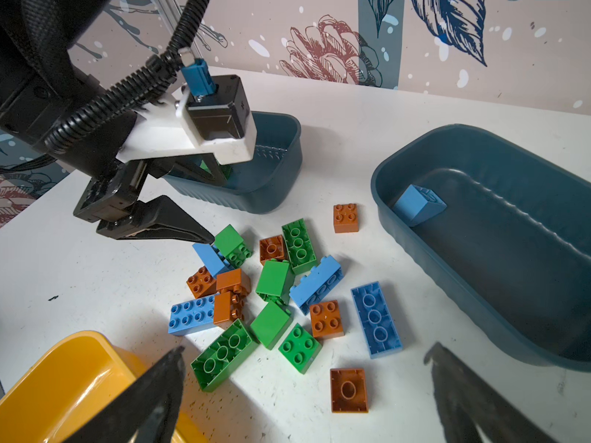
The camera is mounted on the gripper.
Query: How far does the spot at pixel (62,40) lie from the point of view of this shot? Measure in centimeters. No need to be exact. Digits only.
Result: 14
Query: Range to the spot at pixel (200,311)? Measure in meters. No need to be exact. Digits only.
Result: 0.31
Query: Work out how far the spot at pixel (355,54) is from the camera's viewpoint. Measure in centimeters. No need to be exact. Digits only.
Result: 50
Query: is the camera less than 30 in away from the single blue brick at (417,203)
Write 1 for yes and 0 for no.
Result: 1
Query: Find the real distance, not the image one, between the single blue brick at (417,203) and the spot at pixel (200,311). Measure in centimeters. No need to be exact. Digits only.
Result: 29
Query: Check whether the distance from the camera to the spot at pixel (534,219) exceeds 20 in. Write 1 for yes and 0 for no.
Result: 0
